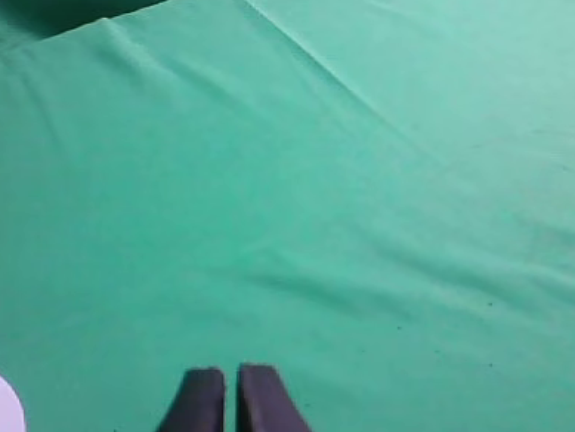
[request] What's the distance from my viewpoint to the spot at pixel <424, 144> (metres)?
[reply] 0.528 m
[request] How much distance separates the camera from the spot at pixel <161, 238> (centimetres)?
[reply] 47.5 cm
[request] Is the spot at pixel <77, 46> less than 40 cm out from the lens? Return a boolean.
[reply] False
